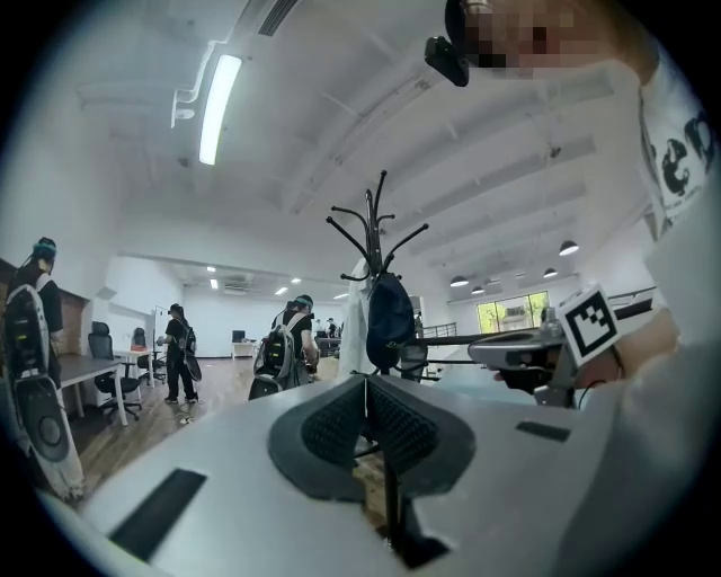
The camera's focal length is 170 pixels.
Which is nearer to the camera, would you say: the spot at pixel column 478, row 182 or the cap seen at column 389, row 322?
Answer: The cap seen at column 389, row 322
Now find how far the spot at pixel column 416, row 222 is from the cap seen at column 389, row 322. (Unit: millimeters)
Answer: 4269 mm
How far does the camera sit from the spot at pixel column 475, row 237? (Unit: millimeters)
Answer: 4496 mm
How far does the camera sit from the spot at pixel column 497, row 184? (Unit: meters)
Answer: 2.594 m
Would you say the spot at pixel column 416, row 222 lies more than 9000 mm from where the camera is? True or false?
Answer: False
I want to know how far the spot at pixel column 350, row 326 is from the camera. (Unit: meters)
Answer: 0.736 m
